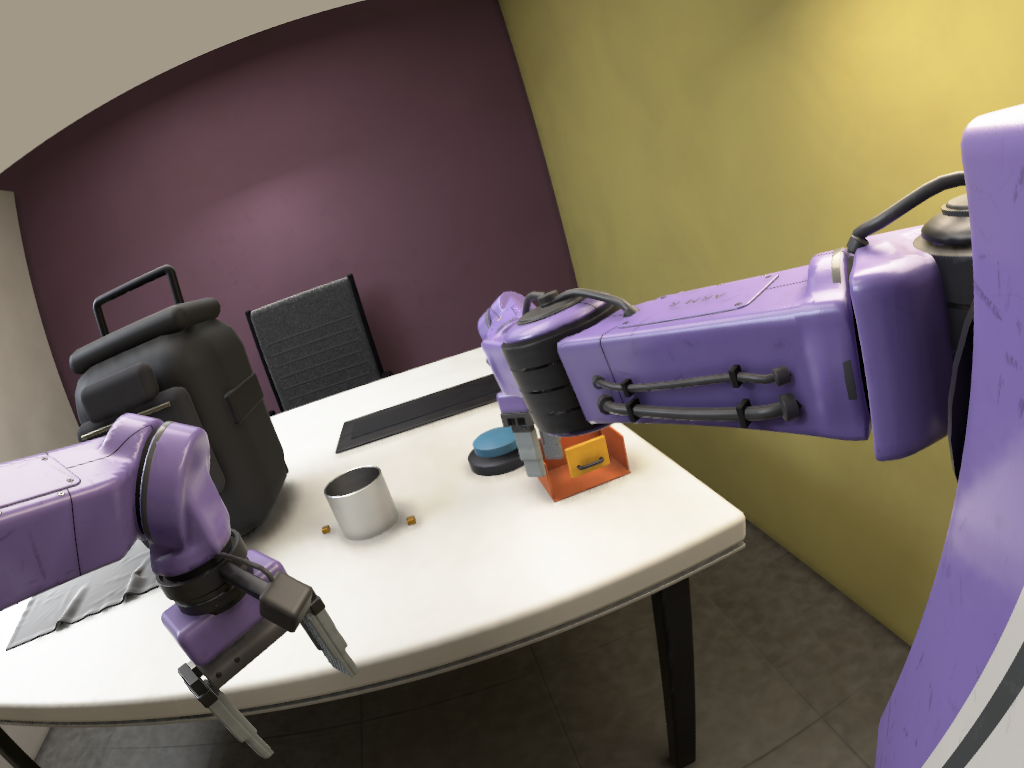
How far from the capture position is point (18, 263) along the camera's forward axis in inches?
65.49

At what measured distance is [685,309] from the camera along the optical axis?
0.818ft

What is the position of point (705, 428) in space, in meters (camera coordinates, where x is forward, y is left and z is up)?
(1.716, -0.714, -0.164)

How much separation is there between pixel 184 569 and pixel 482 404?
3.248ft

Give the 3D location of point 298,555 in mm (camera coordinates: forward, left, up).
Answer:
(743, 361, -290)

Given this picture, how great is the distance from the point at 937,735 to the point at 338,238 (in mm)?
2502

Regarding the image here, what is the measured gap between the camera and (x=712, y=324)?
0.214 meters

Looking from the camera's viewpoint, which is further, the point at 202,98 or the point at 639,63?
the point at 202,98

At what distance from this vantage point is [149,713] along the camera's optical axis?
44.2 cm

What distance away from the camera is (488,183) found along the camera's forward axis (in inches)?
91.99

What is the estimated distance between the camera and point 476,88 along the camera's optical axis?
2.195 meters

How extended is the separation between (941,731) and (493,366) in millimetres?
418

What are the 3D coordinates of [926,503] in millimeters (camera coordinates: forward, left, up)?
(775, -896, -258)

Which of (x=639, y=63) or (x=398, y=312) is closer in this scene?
(x=639, y=63)

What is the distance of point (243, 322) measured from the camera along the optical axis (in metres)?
2.214

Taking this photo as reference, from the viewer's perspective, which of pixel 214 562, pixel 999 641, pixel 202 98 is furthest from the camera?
pixel 202 98

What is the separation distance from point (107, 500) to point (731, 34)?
134.2cm

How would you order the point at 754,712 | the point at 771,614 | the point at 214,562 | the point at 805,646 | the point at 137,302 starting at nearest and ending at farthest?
the point at 214,562 < the point at 754,712 < the point at 805,646 < the point at 771,614 < the point at 137,302

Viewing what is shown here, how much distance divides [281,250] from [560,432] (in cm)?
228.6

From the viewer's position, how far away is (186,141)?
1906 millimetres

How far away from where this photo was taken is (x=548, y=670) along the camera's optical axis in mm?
1227

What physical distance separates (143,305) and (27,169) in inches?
49.32

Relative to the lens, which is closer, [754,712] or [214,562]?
[214,562]
